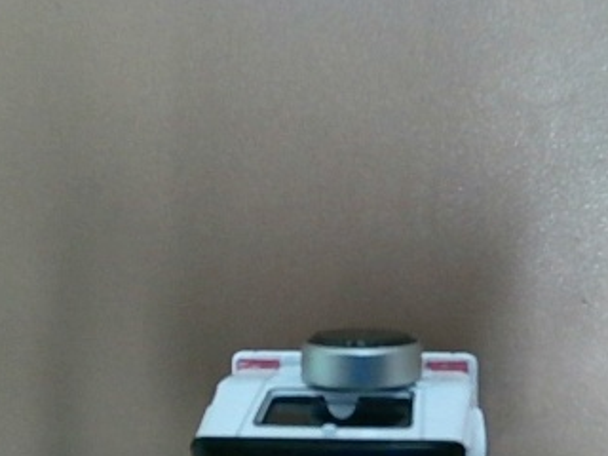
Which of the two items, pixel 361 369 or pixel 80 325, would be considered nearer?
pixel 361 369

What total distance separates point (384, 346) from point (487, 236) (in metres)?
0.047

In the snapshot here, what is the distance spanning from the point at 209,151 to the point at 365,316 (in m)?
0.049

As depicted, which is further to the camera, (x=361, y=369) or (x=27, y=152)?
(x=27, y=152)

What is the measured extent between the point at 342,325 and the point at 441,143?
44mm

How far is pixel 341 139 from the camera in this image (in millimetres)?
160

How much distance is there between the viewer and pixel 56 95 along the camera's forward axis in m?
0.170

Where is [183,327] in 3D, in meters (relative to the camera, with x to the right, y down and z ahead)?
(-0.026, 0.022, 0.166)

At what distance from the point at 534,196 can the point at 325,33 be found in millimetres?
56

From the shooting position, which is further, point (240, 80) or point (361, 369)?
point (240, 80)

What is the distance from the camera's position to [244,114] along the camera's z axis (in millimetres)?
163

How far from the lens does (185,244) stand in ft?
0.544

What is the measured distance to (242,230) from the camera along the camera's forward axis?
0.537ft

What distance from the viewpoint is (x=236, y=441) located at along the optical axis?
112 mm

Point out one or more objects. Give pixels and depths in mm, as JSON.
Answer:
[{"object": "grey round spare wheel", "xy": [361, 360], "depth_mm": 119}]

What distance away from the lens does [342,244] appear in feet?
0.525

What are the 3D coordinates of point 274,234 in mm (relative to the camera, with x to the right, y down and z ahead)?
(-6, 2, 162)

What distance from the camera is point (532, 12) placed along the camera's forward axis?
154mm
